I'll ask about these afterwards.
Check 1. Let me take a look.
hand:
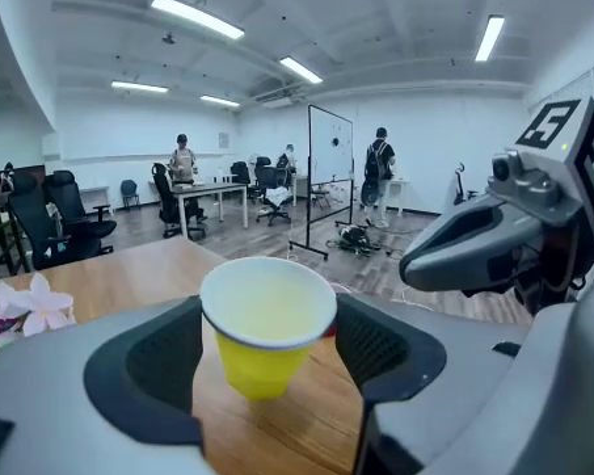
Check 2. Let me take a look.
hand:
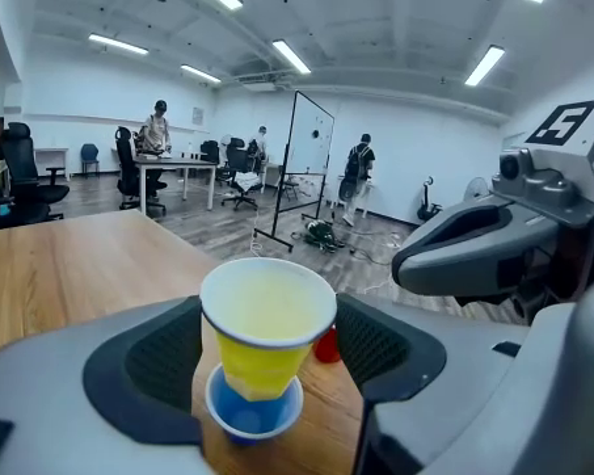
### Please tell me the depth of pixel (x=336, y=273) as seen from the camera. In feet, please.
It's 7 ft away.

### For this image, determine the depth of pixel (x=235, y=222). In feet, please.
Estimated at 9 ft.

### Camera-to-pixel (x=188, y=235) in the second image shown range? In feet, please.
Somewhere near 7 ft.

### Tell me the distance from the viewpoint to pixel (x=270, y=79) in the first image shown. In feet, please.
About 14 ft from the camera.

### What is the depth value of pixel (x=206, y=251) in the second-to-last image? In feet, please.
2 ft from the camera.

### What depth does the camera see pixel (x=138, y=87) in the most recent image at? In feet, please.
Roughly 10 ft.

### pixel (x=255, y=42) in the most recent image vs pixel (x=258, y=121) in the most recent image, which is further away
My answer is pixel (x=258, y=121) in the most recent image.

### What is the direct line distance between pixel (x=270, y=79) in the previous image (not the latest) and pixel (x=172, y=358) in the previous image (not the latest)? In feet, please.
About 20 ft, straight-line.

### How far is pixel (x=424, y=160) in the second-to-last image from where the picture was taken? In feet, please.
12 ft.

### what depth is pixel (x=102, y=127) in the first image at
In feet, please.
The depth is 9 ft.

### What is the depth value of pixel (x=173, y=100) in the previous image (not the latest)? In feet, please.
That's 13 ft.

